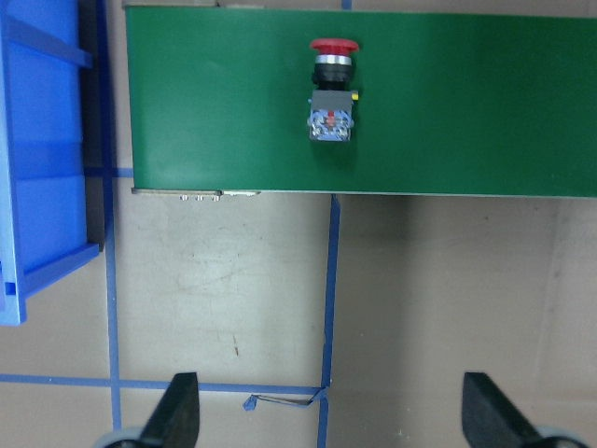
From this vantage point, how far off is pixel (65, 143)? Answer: I'd estimate 405 mm.
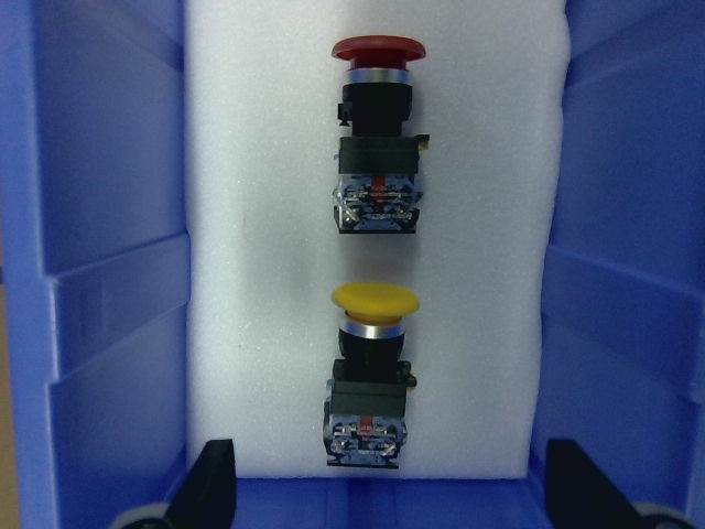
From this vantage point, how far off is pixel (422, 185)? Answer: I'd estimate 237 mm.
